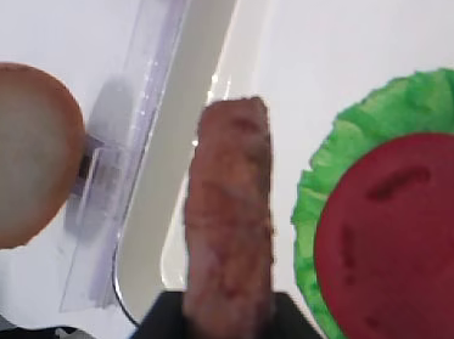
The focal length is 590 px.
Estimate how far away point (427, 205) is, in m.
0.196
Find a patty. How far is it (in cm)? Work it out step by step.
Location: (228, 196)
Opposite edges: (183, 307), (273, 308)
Span in the image = sqrt((273 - 183)^2 + (308 - 307)^2) = 90 px
Actual span ≈ 1.6 cm
Distance from the camera = focal length * actual span / span in the image = 590 * 1.6 / 90 = 10.5 cm
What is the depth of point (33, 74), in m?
0.283
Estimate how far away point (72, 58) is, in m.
0.344
